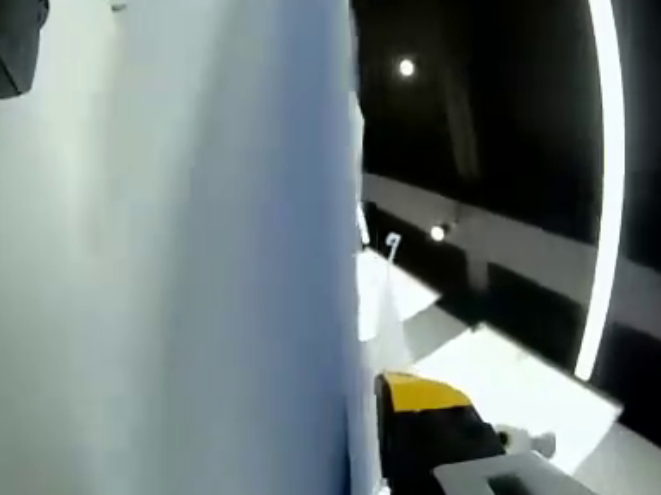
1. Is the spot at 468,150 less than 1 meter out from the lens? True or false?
false
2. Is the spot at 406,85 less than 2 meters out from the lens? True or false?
false
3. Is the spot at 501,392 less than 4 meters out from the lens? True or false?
true
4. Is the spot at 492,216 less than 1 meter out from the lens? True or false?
false
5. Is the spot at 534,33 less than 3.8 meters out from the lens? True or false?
true
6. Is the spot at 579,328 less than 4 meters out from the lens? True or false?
true
